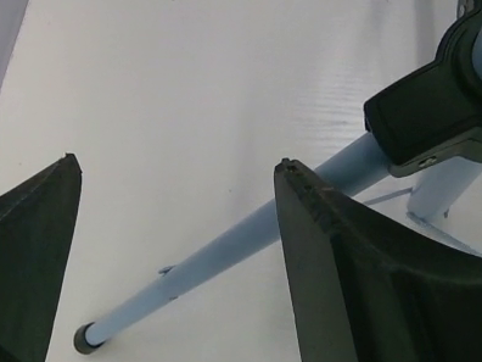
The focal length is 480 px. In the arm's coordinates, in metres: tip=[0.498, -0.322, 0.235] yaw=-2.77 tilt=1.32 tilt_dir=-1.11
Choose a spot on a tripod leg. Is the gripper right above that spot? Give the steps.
Tripod leg: at (356, 168)
Spot straight below the gripper: (291, 258)
Offset right in the image ≈ 0.053 m
Offset up in the image ≈ -0.001 m
Image right, in the arm's axes = (cos(yaw), sin(yaw)) = (cos(-2.77), sin(-2.77)) = (-0.932, -0.363)
Image up, in the arm's axes = (-sin(yaw), cos(yaw)) = (0.363, -0.932)
Move = offset right × image right + offset up × image up = 0.053 × (-0.932, -0.363) + (-0.001) × (0.363, -0.932) = (-0.050, -0.018) m
New position = tip + move = (0.498, -0.322) + (-0.050, -0.018) = (0.448, -0.340) m
Length of the move = √((-0.050)² + (-0.018)²) = 0.053 m
Lined up (within 0.02 m)? 0.053 ≥ 0.02, so no
